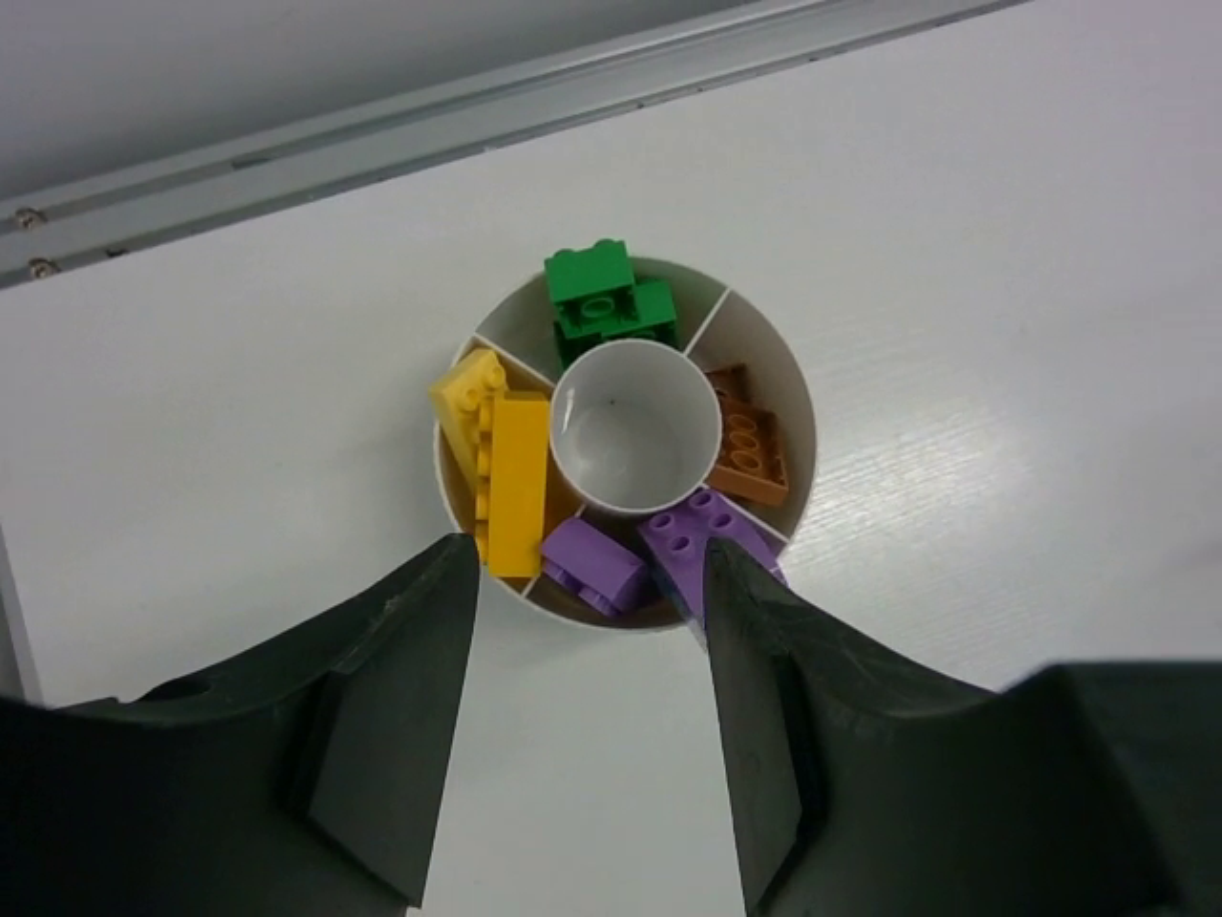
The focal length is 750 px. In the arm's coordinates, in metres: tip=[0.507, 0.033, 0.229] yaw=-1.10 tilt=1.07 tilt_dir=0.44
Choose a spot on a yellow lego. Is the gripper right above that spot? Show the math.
Yellow lego: at (478, 377)
Going straight down, the gripper lands at: (581, 575)
Error right in the image ≈ -0.039 m
Error up in the image ≈ 0.075 m
Image right, in the arm's axes = (cos(yaw), sin(yaw)) = (cos(-1.10), sin(-1.10)) = (0.454, -0.891)
Image up, in the arm's axes = (-sin(yaw), cos(yaw)) = (0.891, 0.454)
Move = error right × image right + error up × image up = -0.039 × (0.454, -0.891) + 0.075 × (0.891, 0.454) = (0.049, 0.069) m
New position = tip + move = (0.507, 0.033) + (0.049, 0.069) = (0.556, 0.102) m
Distance to move = √(0.049² + 0.069²) = 0.085 m
Lined up (within 0.02 m)? 0.085 ≥ 0.02, so no
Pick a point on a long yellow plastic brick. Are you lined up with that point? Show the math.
Long yellow plastic brick: at (520, 411)
Going straight down, the gripper lands at: (581, 575)
Error right in the image ≈ -0.021 m
Error up in the image ≈ 0.056 m
Image right, in the arm's axes = (cos(yaw), sin(yaw)) = (cos(-1.10), sin(-1.10)) = (0.454, -0.891)
Image up, in the arm's axes = (-sin(yaw), cos(yaw)) = (0.891, 0.454)
Move = error right × image right + error up × image up = -0.021 × (0.454, -0.891) + 0.056 × (0.891, 0.454) = (0.040, 0.044) m
New position = tip + move = (0.507, 0.033) + (0.040, 0.044) = (0.547, 0.077) m
Distance to move = √(0.040² + 0.044²) = 0.059 m
Lined up (within 0.02 m)? 0.059 ≥ 0.02, so no
